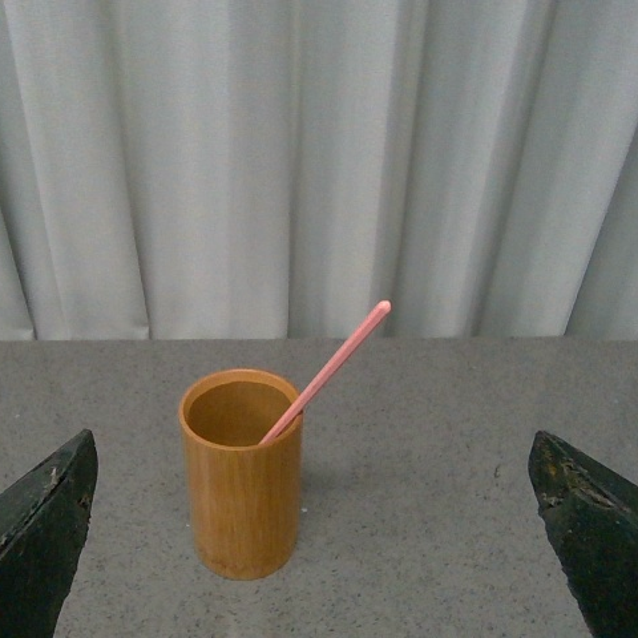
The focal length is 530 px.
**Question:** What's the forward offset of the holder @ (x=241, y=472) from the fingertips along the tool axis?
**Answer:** About 16 cm, forward only.

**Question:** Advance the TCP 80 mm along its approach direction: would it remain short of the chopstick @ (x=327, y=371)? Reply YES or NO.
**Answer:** YES.

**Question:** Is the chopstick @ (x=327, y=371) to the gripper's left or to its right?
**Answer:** Right, no doubt.

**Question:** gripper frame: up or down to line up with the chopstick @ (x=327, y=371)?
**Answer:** Move the gripper down.

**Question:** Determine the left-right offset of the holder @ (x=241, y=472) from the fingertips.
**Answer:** 2 cm to the left.

